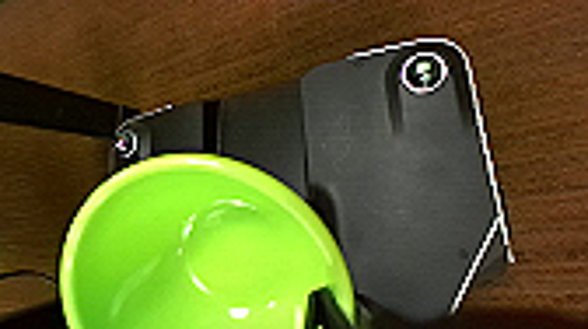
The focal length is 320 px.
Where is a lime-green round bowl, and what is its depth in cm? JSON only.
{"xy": [201, 250], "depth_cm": 16.7}
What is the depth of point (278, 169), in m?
0.52
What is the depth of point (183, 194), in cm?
15.1
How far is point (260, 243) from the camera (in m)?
0.16
